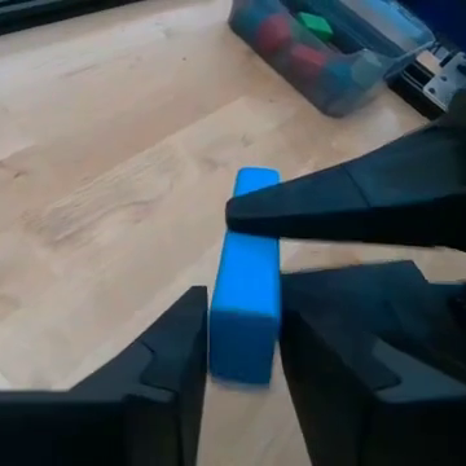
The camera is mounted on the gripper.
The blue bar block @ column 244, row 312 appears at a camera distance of eight centimetres.
